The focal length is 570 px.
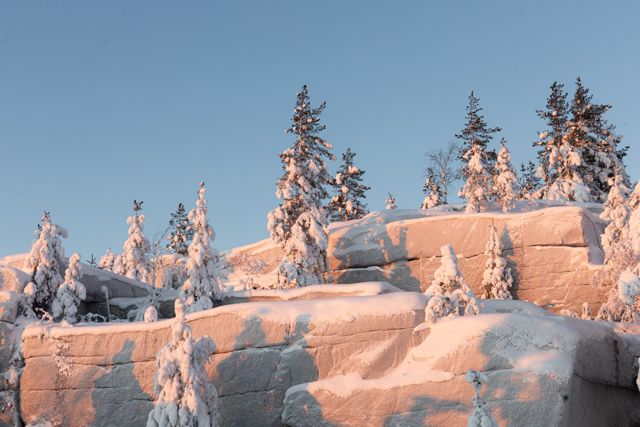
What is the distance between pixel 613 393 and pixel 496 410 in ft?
18.9

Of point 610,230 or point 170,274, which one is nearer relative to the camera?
point 610,230

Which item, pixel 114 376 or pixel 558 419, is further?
pixel 114 376

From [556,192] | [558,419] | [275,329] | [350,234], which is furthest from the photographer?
[556,192]

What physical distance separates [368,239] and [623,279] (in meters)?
13.8

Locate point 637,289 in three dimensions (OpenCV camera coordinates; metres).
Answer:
(10.92, 2.62, 19.59)

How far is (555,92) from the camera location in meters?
43.3

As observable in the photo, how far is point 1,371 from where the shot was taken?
20.1m

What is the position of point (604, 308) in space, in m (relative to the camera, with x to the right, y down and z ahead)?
(12.46, 4.18, 25.00)

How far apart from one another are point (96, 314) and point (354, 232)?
546 inches

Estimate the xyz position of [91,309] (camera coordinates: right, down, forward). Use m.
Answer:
(-11.56, 4.86, 28.75)

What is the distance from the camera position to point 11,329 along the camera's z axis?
2071 cm

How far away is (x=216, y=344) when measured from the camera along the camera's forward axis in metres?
18.5

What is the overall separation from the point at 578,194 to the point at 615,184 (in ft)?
44.3

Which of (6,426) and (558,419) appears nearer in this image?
(558,419)

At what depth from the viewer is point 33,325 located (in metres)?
20.3

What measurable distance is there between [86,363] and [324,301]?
8.38 m

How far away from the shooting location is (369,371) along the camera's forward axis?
56.7 feet

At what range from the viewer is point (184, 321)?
62.2ft

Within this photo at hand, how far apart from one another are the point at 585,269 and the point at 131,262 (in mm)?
27518

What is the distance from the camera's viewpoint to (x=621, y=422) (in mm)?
18581

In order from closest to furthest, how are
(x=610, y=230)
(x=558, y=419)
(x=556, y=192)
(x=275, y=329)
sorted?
(x=558, y=419) < (x=275, y=329) < (x=610, y=230) < (x=556, y=192)

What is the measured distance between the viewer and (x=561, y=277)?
27643 millimetres
